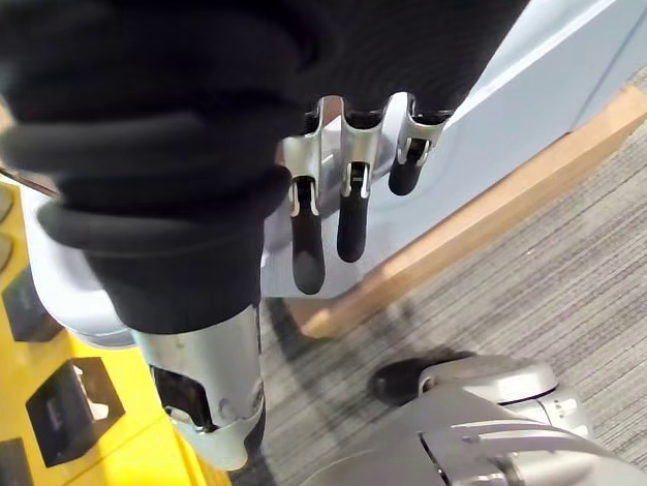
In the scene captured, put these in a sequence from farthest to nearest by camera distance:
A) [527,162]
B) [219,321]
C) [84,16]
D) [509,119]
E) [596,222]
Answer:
1. [596,222]
2. [527,162]
3. [509,119]
4. [219,321]
5. [84,16]

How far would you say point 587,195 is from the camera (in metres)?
0.54

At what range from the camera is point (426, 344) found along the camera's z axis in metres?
0.54

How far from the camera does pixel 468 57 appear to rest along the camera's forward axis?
6.7 centimetres

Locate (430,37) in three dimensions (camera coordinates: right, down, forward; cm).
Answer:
(1.9, -3.6, 5.8)

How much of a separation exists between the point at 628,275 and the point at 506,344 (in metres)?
0.21

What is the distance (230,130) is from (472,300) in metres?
0.57

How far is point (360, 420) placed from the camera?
52.6 cm

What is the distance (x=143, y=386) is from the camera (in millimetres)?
420

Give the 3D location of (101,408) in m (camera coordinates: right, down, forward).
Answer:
(-0.305, 0.228, 0.411)

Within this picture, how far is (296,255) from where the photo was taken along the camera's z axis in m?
0.14

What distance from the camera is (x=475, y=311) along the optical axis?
530mm

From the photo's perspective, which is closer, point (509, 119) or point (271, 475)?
point (509, 119)

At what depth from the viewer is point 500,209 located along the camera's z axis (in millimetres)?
418

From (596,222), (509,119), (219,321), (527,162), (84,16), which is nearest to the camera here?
(84,16)

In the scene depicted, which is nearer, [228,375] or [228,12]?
[228,12]

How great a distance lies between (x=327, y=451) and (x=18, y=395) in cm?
50.7

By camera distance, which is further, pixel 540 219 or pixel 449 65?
pixel 540 219

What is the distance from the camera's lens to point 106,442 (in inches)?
16.05

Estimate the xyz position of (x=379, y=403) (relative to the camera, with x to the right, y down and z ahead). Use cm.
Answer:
(9.6, 27.4, 52.8)

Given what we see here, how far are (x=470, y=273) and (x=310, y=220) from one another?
1.628 feet

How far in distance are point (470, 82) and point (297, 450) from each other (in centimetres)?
61.6

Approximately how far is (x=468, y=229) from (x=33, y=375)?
0.69 metres
